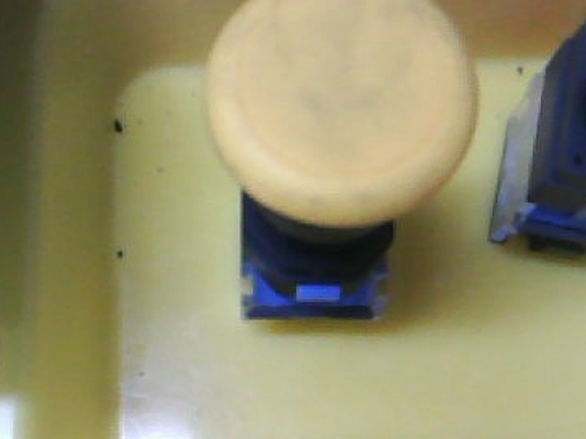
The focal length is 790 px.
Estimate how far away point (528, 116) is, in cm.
17.0
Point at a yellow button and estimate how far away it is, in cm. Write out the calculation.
Pixel: (343, 86)
Endpoints: (208, 98), (475, 98)
Size in the image = 475 − 208 = 267 px
Physical size ≈ 3.7 cm
Distance from the camera = focal length × physical size / size in the image = 790 × 3.7 / 267 = 10.9 cm
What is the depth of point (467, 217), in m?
0.187
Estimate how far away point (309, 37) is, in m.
0.110
